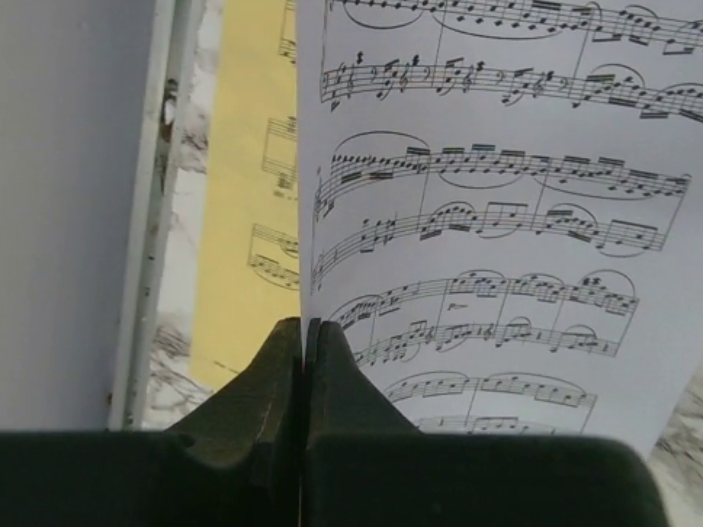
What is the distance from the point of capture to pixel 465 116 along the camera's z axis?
0.180 metres

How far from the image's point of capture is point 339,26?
0.505 feet

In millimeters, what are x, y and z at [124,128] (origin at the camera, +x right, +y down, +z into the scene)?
(-117, -69, 288)

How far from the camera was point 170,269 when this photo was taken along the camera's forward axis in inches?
11.53

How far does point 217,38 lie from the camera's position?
232 mm

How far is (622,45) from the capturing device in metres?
0.174

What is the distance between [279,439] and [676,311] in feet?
0.611

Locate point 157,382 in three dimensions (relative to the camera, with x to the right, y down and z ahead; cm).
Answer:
(-11.5, 7.1, 33.5)

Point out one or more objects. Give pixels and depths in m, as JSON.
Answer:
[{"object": "yellow sheet-music page", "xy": [253, 183], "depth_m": 0.254}]

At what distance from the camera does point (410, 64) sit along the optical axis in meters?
0.168

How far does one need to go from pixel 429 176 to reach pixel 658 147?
2.97 inches

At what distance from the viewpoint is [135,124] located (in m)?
0.292

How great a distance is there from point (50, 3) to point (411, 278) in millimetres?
179

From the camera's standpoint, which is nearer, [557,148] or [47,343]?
[557,148]

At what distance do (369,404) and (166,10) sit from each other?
0.723 feet

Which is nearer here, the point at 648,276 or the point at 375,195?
the point at 375,195

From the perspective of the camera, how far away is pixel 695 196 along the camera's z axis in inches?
7.52

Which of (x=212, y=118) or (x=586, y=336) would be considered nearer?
(x=586, y=336)
